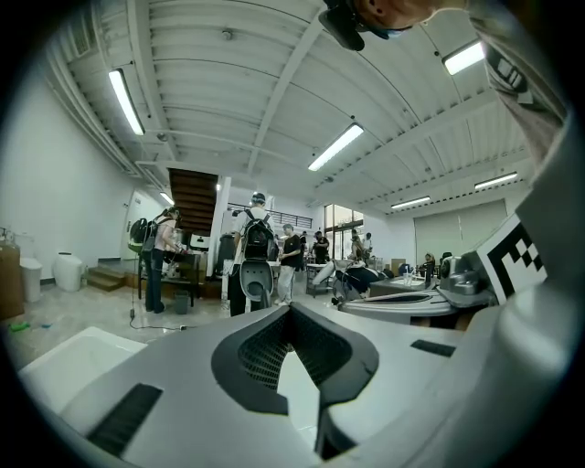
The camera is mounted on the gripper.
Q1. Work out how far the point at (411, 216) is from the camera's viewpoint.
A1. 4.19 m

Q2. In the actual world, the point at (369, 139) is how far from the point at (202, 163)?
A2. 3.21 m

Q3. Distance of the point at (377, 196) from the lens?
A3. 3.79 m

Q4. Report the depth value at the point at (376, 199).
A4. 3.86 m

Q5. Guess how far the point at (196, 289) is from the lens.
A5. 2.16 m

